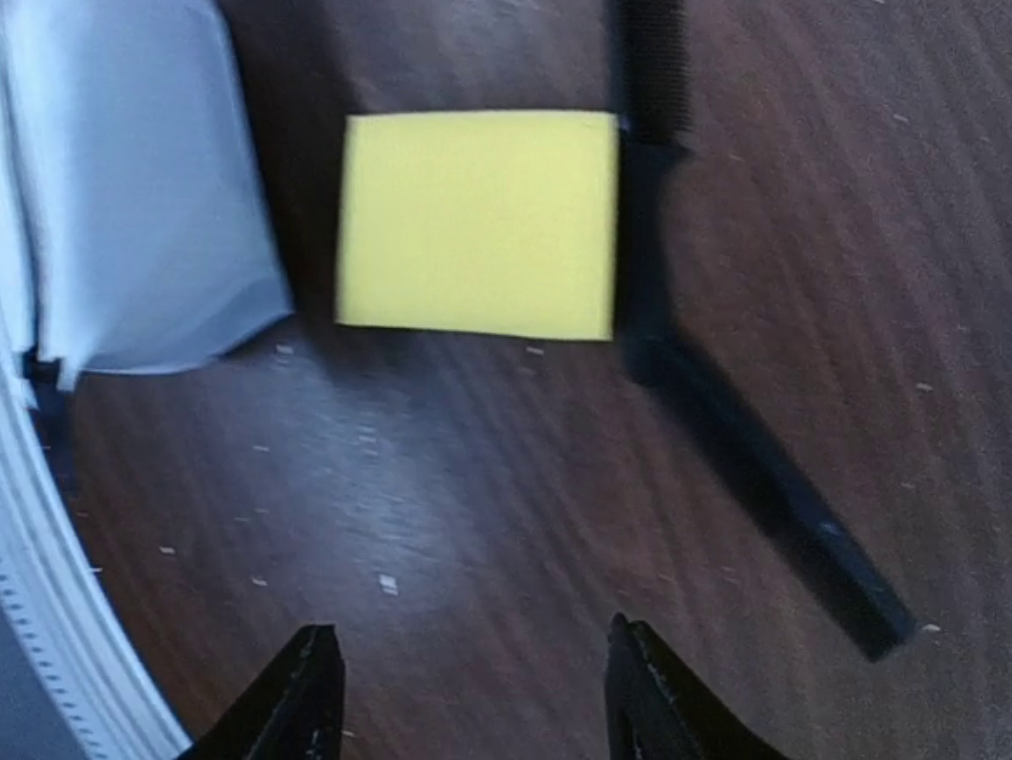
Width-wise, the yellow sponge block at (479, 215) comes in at 9 cm.
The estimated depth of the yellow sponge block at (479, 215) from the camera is 18 cm.
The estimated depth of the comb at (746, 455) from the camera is 19 cm.
